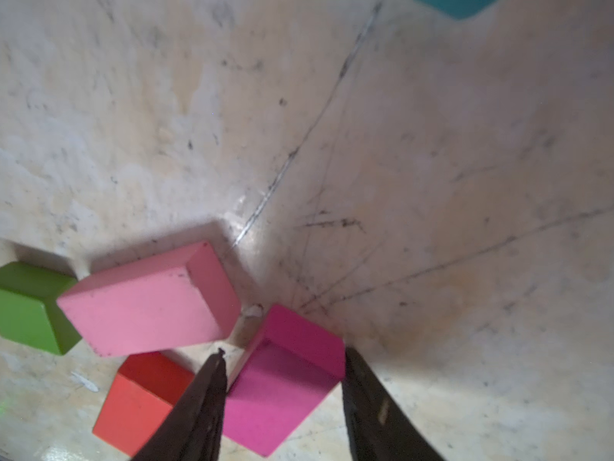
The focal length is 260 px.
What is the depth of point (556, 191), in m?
0.06
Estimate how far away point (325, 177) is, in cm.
7.1
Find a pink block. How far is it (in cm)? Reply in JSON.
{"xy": [159, 303], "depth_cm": 8.2}
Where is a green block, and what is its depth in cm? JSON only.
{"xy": [20, 290], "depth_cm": 9.8}
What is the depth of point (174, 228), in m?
0.09
